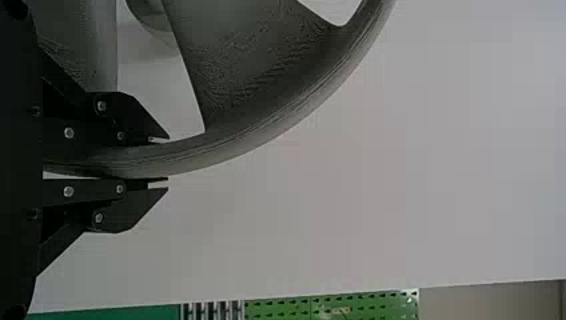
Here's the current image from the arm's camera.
Query: Looking at this photo, what's the depth of point x=290, y=116?
A: 2 centimeters
B: 12 centimeters
C: 3 centimeters
D: 6 centimeters
Result: B: 12 centimeters
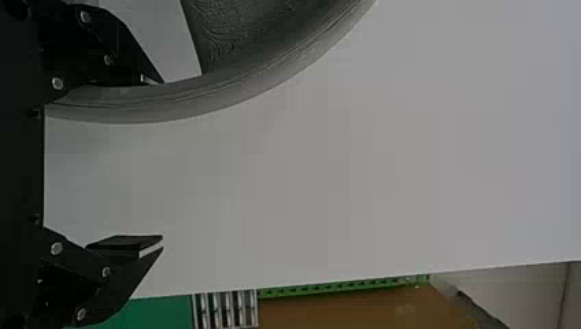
Query: Looking at this photo, what's the depth of point x=300, y=88?
A: 34 centimeters
B: 22 centimeters
C: 15 centimeters
Result: B: 22 centimeters
